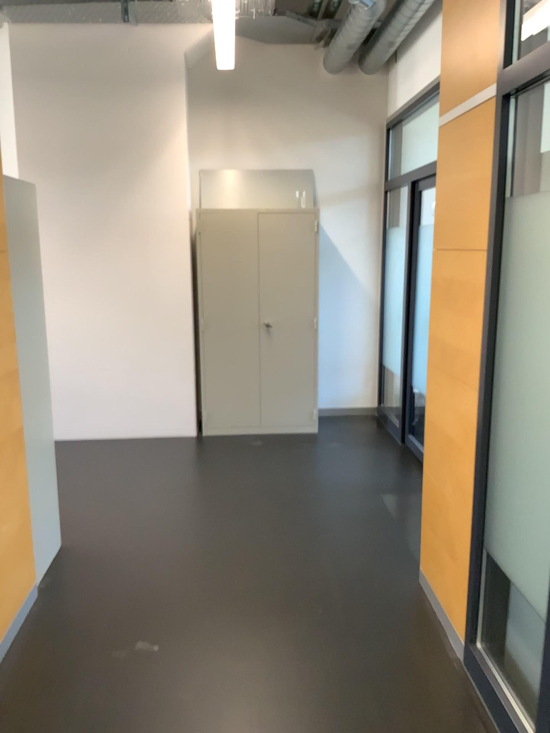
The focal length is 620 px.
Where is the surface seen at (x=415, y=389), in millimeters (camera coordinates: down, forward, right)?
(237, 4715, 1083)

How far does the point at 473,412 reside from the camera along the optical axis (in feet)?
7.51

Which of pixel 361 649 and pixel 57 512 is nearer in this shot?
pixel 361 649

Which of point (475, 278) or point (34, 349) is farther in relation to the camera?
point (34, 349)

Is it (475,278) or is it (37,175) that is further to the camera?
(37,175)

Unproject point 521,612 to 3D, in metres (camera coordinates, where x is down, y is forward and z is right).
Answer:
(0.91, 2.20, 0.88)

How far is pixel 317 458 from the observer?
4746mm

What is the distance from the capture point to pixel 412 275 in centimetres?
476

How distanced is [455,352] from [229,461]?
2617 millimetres

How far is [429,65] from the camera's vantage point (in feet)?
13.3

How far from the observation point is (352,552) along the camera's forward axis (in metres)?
3.24

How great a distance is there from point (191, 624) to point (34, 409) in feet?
3.86

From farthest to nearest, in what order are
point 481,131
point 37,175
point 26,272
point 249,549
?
point 37,175 → point 249,549 → point 26,272 → point 481,131

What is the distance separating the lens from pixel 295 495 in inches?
158

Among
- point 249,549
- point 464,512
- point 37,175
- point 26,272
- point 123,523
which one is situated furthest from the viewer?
point 37,175

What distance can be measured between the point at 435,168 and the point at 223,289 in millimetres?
2812

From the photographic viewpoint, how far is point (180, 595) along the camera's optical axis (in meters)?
2.84

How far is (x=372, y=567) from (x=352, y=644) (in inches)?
25.2

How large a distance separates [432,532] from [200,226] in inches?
128

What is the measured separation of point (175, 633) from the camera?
2564mm

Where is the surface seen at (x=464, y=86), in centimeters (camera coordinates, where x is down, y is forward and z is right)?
(-97, 220, 68)

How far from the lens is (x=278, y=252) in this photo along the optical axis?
197 inches

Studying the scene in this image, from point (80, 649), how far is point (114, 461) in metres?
2.24
